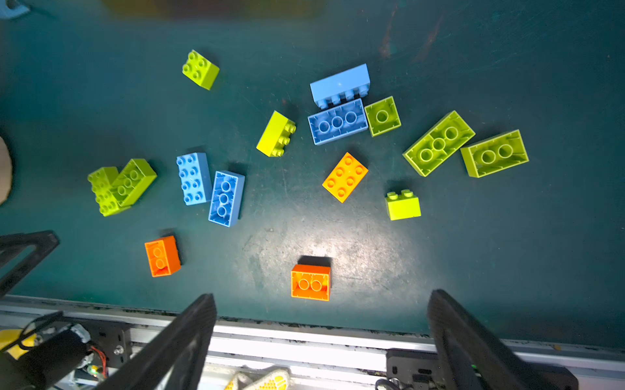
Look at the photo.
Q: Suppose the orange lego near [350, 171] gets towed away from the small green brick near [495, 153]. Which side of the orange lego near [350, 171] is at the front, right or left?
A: Left.
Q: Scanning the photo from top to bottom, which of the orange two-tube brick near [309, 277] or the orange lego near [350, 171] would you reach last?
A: The orange two-tube brick.
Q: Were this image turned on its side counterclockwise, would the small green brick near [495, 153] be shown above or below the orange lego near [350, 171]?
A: Above.
